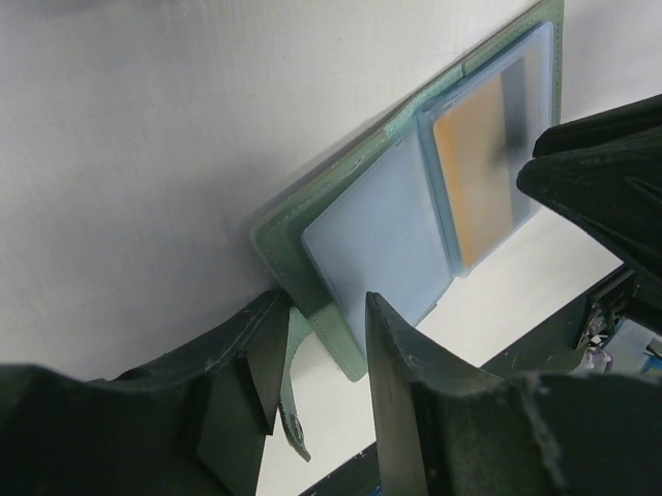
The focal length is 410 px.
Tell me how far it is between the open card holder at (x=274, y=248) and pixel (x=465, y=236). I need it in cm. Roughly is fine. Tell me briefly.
I'd say 10 cm.
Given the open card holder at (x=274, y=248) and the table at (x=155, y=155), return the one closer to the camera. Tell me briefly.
That's the table.
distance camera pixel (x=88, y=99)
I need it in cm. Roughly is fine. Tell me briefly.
Close to 9 cm.
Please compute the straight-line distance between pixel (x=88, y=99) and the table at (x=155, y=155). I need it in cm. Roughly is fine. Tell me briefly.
Somewhere around 2 cm.
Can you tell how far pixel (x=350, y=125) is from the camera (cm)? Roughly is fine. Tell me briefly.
Pixel (x=350, y=125) sits about 14 cm away.
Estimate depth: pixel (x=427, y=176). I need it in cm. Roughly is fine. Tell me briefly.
16 cm or so.
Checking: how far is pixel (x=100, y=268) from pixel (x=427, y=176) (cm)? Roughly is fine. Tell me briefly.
They're about 12 cm apart.
